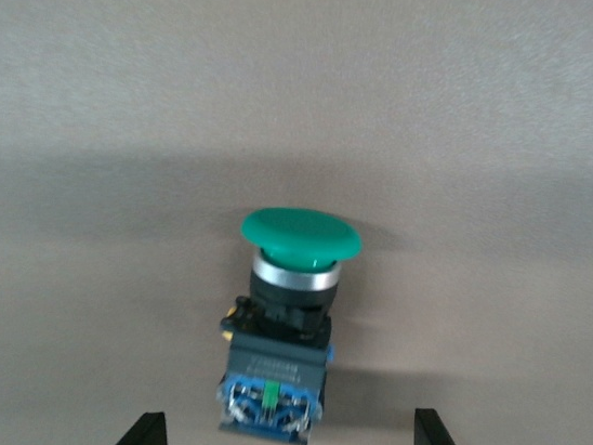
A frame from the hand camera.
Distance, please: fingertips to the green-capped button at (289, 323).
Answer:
I estimate 5.1 centimetres.
